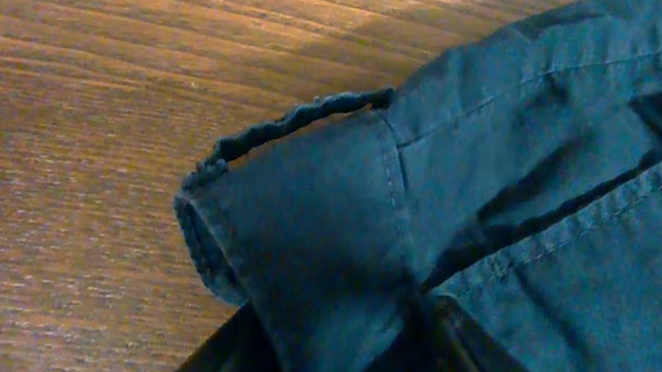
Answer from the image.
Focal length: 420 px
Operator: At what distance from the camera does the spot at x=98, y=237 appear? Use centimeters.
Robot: 10.4 cm.
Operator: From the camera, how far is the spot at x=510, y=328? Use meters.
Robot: 0.096 m.
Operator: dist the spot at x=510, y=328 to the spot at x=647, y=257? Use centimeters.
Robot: 4.1 cm.
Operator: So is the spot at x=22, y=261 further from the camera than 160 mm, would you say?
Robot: No.
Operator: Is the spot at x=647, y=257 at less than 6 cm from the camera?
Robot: No.
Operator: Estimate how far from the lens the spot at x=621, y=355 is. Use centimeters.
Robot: 9.6 cm.
